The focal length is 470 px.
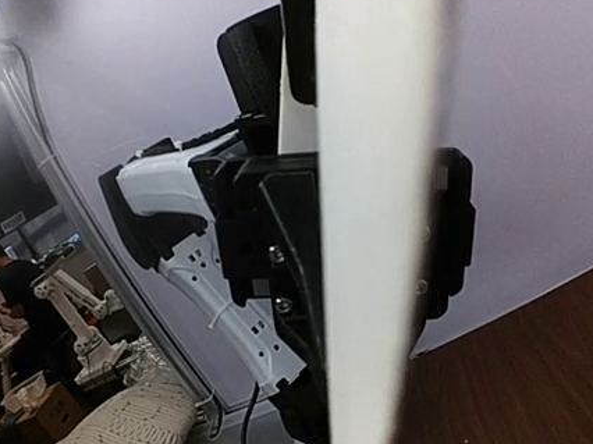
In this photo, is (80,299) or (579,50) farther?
(80,299)

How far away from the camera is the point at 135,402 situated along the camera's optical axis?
77.4 cm

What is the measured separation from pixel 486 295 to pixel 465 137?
24.1 cm

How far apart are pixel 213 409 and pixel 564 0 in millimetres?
863

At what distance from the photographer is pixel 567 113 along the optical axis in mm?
598

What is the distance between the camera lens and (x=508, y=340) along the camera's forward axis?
1.896ft

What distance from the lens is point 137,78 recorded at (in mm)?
638

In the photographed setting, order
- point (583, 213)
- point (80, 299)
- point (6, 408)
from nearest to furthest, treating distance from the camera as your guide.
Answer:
point (583, 213) → point (80, 299) → point (6, 408)

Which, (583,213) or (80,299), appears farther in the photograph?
(80,299)

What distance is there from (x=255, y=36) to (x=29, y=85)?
60.1cm

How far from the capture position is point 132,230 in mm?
484

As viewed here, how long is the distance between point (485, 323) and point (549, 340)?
13.9 cm

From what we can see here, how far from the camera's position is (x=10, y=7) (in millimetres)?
615

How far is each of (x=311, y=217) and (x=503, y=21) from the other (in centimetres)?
57.6

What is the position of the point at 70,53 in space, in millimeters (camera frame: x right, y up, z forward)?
(-345, 256, 633)

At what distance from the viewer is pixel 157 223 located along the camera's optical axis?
50.2 cm

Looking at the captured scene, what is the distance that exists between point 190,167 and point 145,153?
14.9 centimetres

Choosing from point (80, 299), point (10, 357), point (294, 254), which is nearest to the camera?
point (294, 254)

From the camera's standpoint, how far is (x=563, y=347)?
504 mm

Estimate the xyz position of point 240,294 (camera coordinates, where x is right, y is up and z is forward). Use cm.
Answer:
(-2.4, -3.1, 20.2)

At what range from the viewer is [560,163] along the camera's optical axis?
619 millimetres

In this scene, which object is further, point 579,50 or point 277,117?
point 579,50

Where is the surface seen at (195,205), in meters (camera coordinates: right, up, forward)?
(-0.079, 0.013, 0.366)
